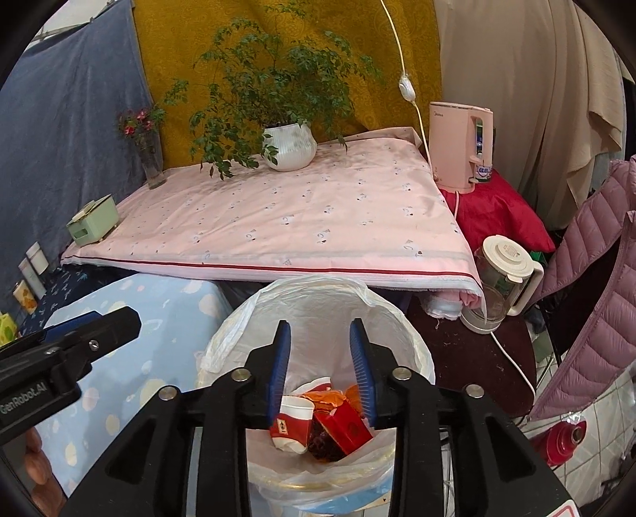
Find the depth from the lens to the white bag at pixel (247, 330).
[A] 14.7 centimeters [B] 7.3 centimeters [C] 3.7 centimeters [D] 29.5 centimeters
D
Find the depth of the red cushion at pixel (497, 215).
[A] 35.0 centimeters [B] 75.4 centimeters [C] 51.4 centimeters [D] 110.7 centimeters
C
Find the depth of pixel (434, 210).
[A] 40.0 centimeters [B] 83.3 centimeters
A
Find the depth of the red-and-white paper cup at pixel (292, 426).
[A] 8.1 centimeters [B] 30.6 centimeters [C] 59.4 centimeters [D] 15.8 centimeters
B
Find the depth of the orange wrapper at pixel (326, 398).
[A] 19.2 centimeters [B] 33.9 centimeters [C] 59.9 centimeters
B
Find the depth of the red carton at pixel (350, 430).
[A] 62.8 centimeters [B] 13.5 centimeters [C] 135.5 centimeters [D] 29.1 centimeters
D
